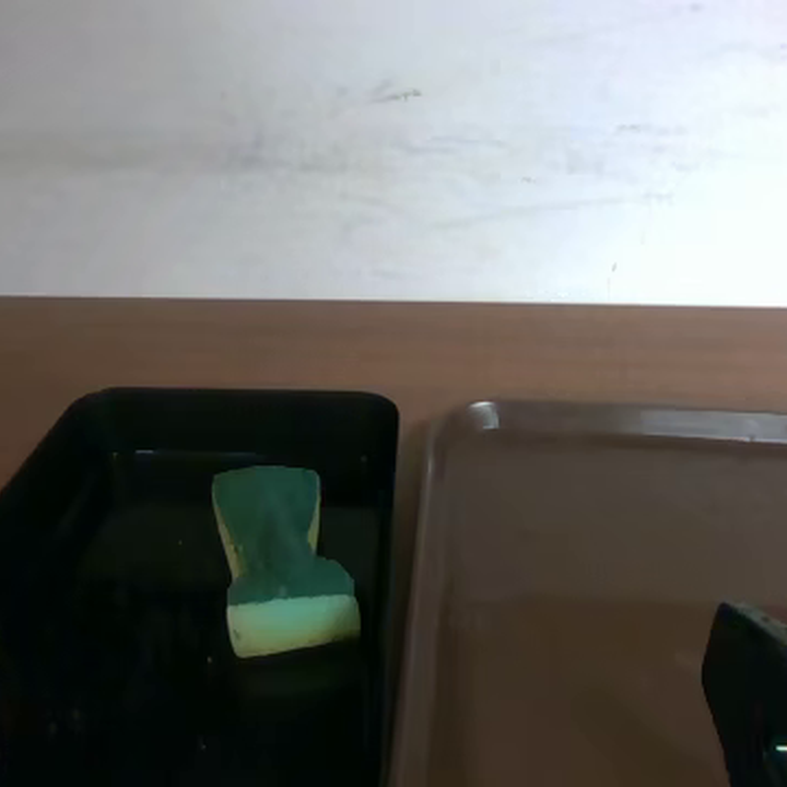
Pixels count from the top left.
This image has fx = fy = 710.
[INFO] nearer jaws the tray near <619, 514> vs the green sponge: green sponge
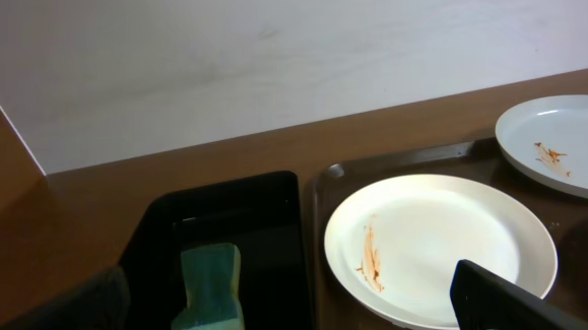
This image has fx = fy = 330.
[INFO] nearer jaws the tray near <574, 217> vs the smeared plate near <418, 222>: smeared plate
